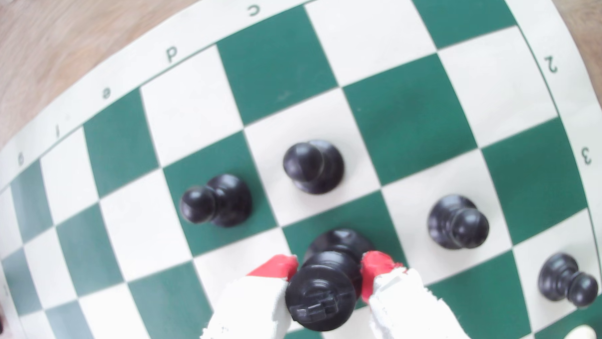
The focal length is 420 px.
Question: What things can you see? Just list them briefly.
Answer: Chessboard, black chess pieces, gripper fingers, wooden surface

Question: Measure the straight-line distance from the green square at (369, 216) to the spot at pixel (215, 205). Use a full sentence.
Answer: The actual distance between the green square at (369, 216) and the spot at pixel (215, 205) is close to 51 mm.

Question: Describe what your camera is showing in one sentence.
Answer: A gripper with red and white fingertips is holding a large black chess piece over a green and white chessboard, with several smaller black pieces standing around it.

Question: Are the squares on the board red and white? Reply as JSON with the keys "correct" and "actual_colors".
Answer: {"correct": false, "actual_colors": ["green", "white"]}

